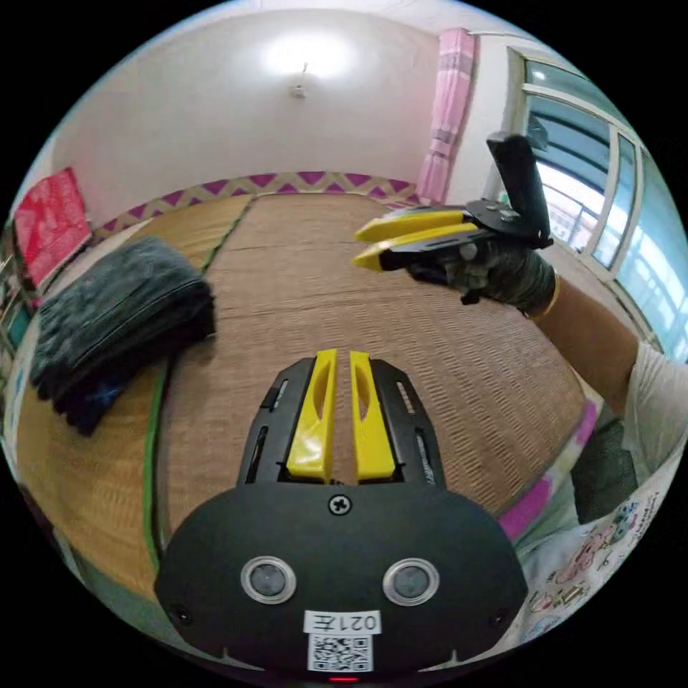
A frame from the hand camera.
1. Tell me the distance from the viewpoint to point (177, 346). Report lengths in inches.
Looking through the camera, point (177, 346) is about 13.0 in away.
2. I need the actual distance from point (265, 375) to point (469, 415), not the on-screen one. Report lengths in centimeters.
Going straight from point (265, 375) to point (469, 415) covers 36.3 cm.
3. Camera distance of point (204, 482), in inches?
The estimated depth of point (204, 482) from the camera is 7.7 in.
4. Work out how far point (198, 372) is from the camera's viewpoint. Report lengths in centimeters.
The distance from the camera to point (198, 372) is 30.4 cm.
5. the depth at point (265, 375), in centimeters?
Point (265, 375) is at a depth of 32.2 cm.
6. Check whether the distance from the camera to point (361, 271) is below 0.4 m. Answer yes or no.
No
